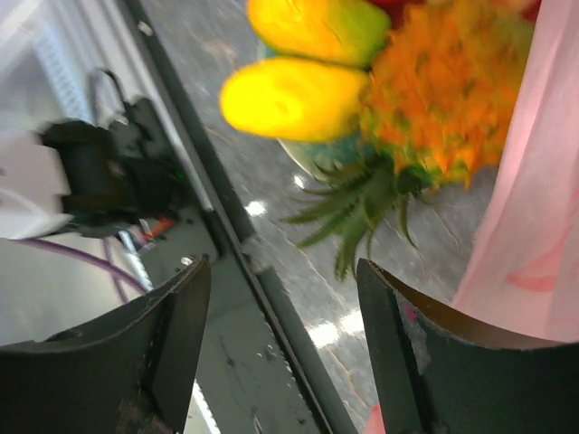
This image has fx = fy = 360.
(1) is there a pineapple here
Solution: yes
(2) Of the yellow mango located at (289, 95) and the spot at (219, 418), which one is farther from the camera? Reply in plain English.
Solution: Of the spot at (219, 418) and the yellow mango located at (289, 95), the camera is farther from the spot at (219, 418).
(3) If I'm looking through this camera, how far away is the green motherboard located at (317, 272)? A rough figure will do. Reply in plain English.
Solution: No green motherboard in view, so I can't say.
